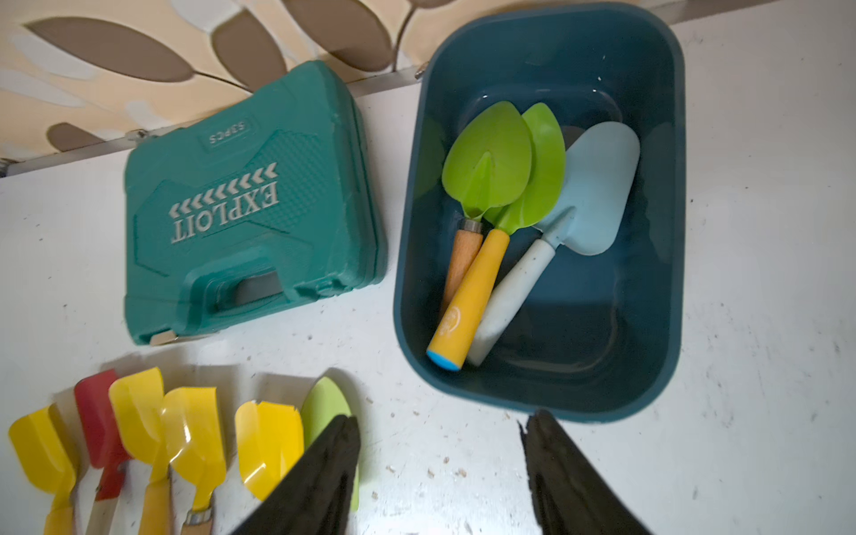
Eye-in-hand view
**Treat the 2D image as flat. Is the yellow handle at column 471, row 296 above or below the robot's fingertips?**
above

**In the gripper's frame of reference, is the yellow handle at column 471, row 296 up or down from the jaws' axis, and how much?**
down: 2.5 cm

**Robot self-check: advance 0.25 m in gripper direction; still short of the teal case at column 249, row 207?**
no

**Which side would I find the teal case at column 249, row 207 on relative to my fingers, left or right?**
left

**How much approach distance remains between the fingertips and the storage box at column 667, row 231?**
approx. 10.2 cm

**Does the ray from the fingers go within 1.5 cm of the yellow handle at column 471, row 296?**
no

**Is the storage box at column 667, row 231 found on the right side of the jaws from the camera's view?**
yes

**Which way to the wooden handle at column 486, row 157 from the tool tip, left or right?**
right

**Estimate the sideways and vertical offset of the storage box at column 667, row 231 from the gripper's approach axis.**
right: 13.4 cm, then up: 2.5 cm

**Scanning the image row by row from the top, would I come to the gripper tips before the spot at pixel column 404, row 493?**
yes

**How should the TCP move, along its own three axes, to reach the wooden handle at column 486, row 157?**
right: 3.9 cm, then up: 5.0 cm, then forward: 18.6 cm

